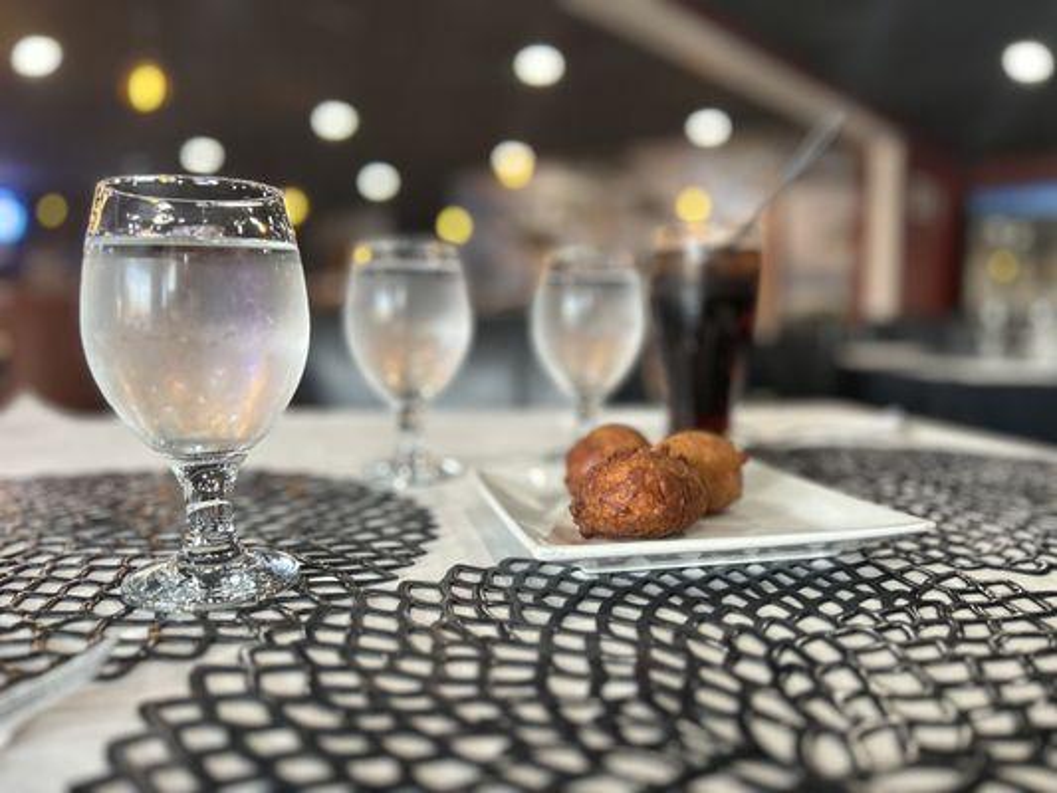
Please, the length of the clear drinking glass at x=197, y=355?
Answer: 16.1 centimeters
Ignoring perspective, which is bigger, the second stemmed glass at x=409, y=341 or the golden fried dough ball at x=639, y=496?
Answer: The second stemmed glass
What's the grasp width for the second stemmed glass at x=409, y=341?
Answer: 6.7 centimeters
